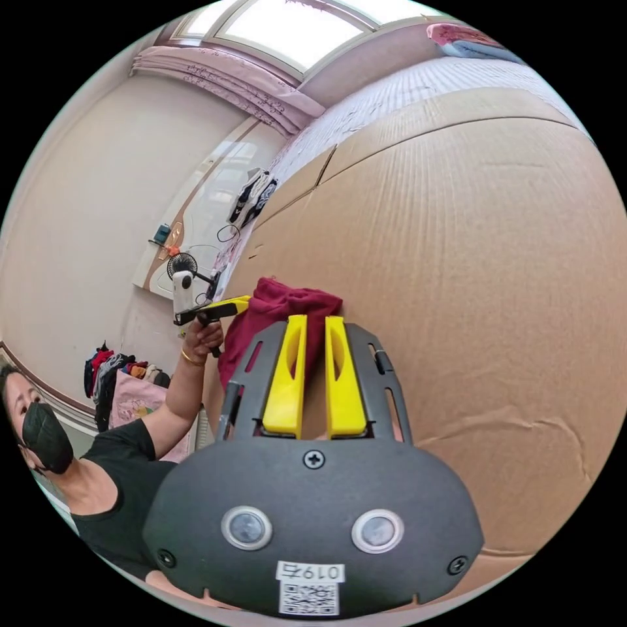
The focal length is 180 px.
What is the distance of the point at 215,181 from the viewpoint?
4.092ft

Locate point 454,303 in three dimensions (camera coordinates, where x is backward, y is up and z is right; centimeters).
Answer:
(-12.2, 1.3, 11.2)

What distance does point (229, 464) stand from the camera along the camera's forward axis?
4.1 cm

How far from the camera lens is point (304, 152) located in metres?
0.88

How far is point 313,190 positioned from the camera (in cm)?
45.3

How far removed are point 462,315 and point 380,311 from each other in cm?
7.7

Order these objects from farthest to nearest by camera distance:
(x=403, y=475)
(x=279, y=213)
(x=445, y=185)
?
(x=279, y=213) > (x=445, y=185) > (x=403, y=475)

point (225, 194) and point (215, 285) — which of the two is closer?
point (215, 285)

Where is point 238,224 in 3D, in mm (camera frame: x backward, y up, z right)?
(-1130, 664, -528)

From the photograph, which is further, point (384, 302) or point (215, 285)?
point (215, 285)

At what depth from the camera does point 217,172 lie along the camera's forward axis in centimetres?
124.3

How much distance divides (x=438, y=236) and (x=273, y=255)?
1.345ft

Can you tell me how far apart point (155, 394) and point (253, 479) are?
140.5 centimetres

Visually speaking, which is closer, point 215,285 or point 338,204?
point 338,204

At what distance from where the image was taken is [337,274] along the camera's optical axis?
0.24 metres

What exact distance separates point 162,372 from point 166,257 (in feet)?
3.27

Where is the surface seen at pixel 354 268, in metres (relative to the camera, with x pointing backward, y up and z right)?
(-0.223, 0.064, 0.050)

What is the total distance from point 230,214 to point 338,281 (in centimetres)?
124.1

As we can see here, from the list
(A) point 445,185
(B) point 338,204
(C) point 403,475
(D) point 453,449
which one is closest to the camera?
(C) point 403,475

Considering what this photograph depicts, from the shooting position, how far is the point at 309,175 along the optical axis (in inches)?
21.17

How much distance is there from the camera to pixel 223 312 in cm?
33.9

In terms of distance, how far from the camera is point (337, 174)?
38.3cm

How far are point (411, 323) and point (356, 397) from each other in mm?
106
